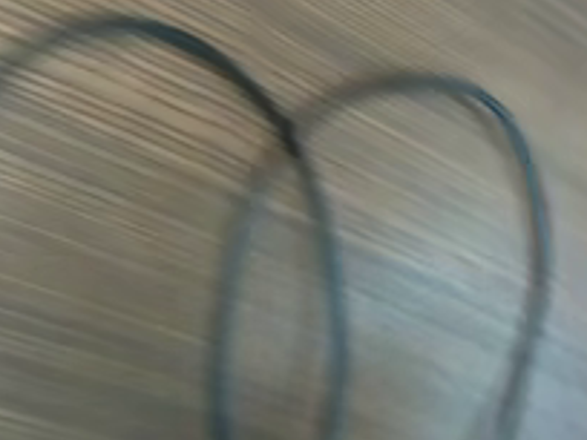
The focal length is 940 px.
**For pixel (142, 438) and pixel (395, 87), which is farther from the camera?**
pixel (395, 87)

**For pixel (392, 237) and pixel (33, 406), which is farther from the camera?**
pixel (392, 237)

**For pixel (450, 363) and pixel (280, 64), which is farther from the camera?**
pixel (450, 363)

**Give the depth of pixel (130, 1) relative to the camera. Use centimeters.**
26.1 cm

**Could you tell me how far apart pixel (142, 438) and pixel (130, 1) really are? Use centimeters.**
12.6 cm

